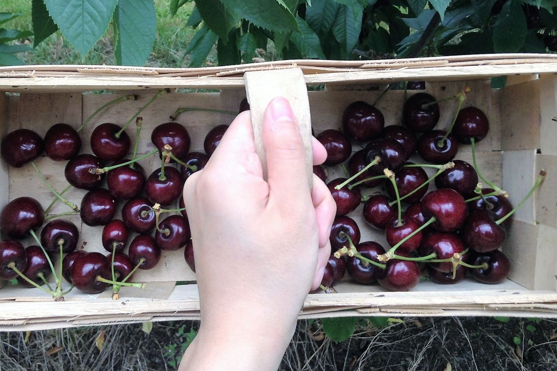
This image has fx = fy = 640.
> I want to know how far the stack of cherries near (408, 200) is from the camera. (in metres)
about 0.436 metres
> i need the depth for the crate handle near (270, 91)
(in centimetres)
about 31.3 centimetres
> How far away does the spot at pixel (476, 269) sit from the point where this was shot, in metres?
about 0.401 metres
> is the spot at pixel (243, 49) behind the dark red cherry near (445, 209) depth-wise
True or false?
true
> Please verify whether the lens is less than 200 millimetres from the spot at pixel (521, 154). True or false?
false
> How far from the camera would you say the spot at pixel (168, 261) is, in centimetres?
about 42.9 centimetres
